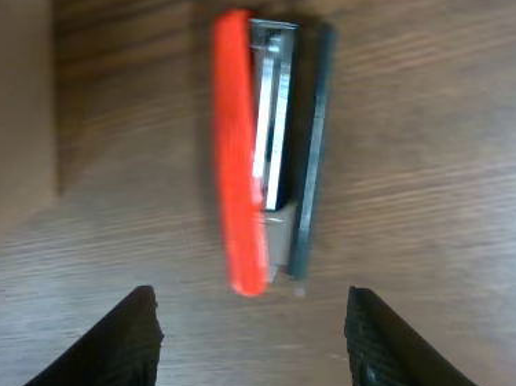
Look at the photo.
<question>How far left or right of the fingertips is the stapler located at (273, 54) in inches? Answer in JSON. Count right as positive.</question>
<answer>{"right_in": 0.2}</answer>
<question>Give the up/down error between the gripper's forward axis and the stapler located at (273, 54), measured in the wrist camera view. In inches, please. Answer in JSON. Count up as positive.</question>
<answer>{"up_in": 1.4}</answer>
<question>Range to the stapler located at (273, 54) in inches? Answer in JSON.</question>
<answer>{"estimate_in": 6.0}</answer>
